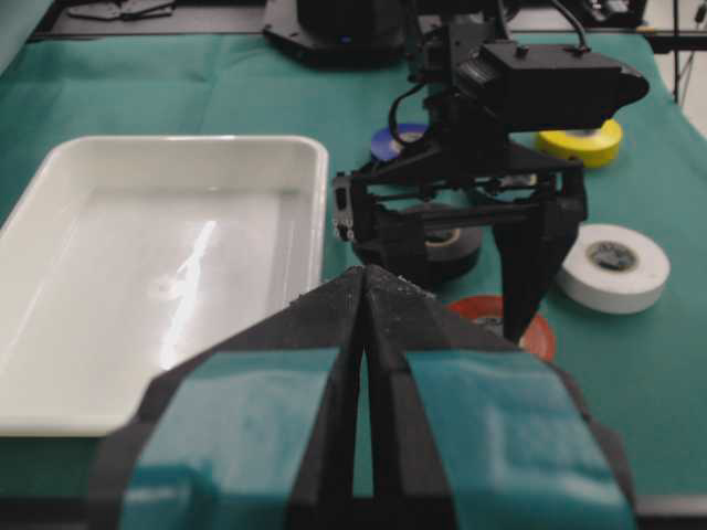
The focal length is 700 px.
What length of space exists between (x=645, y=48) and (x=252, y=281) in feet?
1.734

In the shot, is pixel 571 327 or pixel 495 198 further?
pixel 495 198

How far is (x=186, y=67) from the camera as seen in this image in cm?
73.1

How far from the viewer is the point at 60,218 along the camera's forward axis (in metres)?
0.527

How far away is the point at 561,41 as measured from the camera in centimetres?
76.3

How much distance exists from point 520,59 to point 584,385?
0.200m

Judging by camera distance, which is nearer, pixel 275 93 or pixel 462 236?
pixel 462 236

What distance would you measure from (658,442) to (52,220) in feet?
1.405

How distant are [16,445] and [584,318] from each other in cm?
34.8

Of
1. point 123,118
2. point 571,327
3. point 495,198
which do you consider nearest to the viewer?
point 571,327

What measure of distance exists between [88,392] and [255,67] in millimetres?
435

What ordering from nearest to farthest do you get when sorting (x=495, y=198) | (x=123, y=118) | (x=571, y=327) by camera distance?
1. (x=571, y=327)
2. (x=495, y=198)
3. (x=123, y=118)

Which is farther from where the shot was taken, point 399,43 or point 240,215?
point 399,43

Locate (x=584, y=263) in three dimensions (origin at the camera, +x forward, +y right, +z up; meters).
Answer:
(0.470, 0.164, -0.002)

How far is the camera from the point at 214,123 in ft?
2.140

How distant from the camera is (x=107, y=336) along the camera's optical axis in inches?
17.48

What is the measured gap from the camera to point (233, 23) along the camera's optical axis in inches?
32.63

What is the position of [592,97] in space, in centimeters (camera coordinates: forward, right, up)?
(32.0, 11.5, 7.4)

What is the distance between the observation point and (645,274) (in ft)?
1.508

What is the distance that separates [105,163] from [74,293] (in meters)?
0.133

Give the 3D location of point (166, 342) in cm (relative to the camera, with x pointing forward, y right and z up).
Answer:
(43.9, -10.9, -5.1)

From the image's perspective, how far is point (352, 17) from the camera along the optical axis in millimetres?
735

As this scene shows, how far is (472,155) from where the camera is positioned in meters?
0.353
